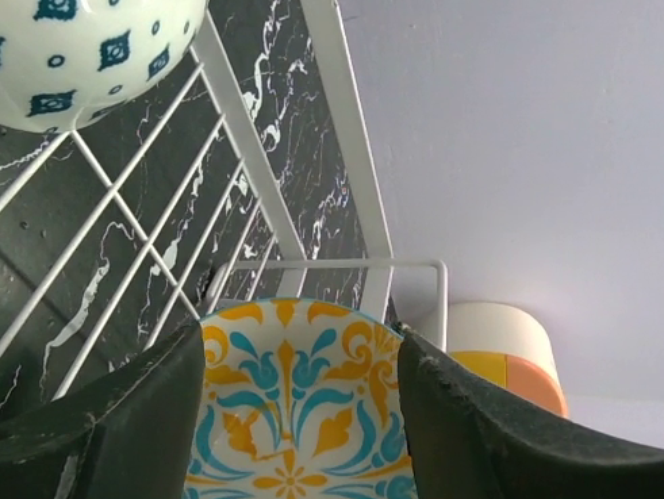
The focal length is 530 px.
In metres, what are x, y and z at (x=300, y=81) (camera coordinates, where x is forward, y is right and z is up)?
(0.494, -0.029, 0.154)

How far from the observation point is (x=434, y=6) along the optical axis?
536 mm

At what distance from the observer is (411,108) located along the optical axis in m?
0.621

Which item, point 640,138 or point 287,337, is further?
point 640,138

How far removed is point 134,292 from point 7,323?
73 mm

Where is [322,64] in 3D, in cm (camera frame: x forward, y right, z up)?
(22.7, -0.4, 7.8)

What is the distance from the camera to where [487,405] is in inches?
3.55

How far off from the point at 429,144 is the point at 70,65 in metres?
0.566

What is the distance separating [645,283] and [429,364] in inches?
30.65

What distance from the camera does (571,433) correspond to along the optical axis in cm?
7.8

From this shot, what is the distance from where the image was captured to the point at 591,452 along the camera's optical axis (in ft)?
0.216

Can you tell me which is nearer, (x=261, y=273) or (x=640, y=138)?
(x=261, y=273)

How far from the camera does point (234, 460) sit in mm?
209

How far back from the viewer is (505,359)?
72.3 cm

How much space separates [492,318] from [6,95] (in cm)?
77.5

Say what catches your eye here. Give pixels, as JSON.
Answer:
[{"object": "white wire dish rack", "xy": [345, 122]}]

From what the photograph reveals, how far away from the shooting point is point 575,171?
65.6 centimetres
